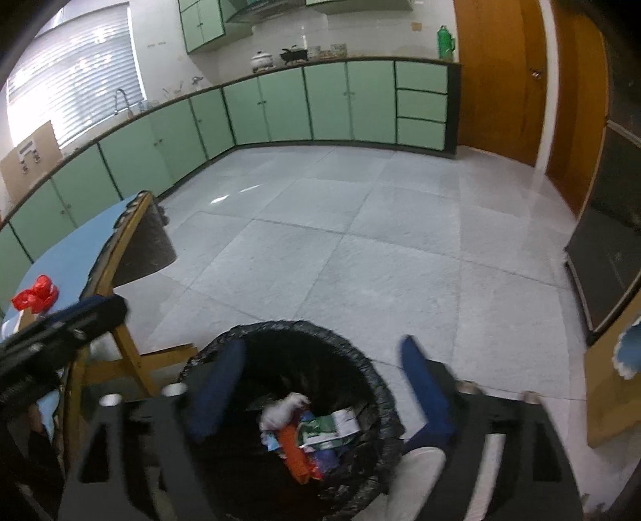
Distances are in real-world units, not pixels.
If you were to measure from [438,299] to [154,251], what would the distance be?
81.5 cm

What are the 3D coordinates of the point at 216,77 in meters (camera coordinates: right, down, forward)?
(-1.261, -2.365, 2.070)

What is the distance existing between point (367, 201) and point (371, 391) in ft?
3.36

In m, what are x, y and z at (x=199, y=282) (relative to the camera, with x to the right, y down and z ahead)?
(-0.488, 0.038, 0.909)

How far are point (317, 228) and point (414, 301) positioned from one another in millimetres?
524

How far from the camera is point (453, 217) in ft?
3.34

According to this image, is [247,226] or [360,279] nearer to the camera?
[360,279]

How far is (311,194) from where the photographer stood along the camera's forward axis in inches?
50.62

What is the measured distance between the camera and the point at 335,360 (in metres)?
0.36

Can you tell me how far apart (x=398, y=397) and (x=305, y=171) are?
56.08 inches

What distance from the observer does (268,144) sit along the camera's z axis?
6.883 feet

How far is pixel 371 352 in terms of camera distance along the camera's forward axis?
63.5cm

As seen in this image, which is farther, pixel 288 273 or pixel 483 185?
pixel 483 185

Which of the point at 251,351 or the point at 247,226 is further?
the point at 247,226

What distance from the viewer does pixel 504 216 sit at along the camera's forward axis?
1.00 meters

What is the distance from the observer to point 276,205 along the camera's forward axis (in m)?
1.25

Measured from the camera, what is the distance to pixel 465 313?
671mm
